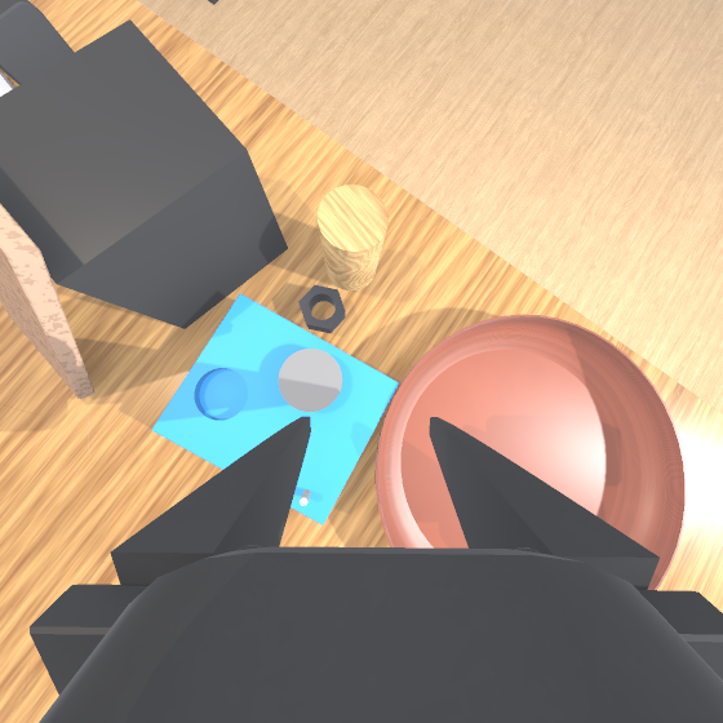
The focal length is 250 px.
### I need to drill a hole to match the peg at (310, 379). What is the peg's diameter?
3.4 centimeters

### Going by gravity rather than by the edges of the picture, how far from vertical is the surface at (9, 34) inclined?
0°

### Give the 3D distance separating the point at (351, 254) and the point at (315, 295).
4.1 centimeters

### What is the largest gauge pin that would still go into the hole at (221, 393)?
2.9 centimeters

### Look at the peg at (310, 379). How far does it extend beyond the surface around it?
0.8 centimeters

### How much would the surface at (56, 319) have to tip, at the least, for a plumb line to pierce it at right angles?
90°

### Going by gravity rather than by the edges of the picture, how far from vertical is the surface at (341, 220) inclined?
90°

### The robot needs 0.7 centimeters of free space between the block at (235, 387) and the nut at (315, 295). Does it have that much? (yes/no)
no

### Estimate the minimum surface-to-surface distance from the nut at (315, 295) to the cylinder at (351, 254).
0.6 centimeters

